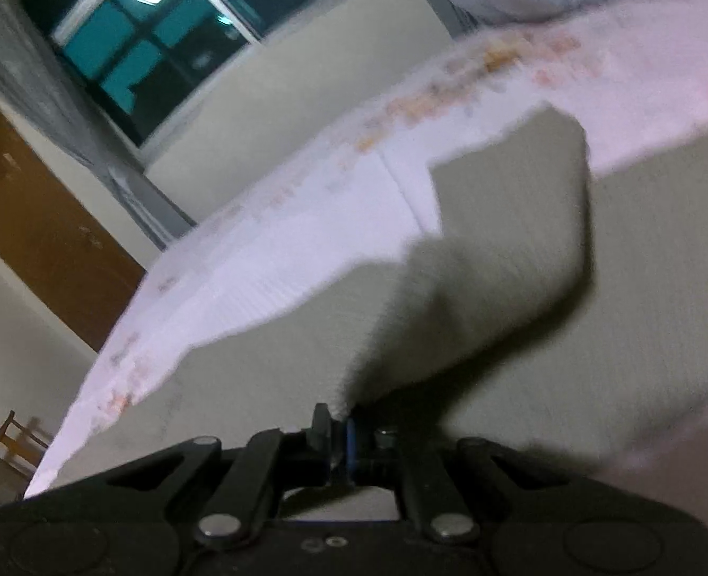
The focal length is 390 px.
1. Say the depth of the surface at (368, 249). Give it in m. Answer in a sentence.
Its depth is about 0.346 m.
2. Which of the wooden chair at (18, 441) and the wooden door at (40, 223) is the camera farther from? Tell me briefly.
Probably the wooden door.
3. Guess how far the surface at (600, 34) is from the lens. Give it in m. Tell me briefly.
About 0.415 m.
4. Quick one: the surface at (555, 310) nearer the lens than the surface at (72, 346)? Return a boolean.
True
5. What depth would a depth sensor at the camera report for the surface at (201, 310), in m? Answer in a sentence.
I'd say 0.552 m.
